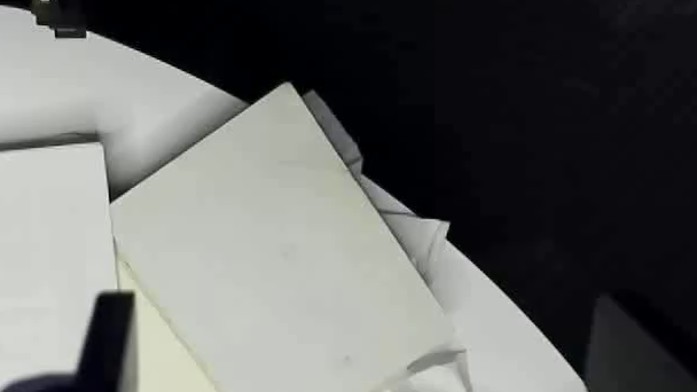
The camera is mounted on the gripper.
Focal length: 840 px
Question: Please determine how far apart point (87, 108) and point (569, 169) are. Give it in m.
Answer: 1.12m

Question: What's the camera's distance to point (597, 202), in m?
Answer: 1.61m

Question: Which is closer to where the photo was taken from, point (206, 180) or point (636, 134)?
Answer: point (206, 180)

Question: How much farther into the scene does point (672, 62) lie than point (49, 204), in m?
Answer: 0.98m

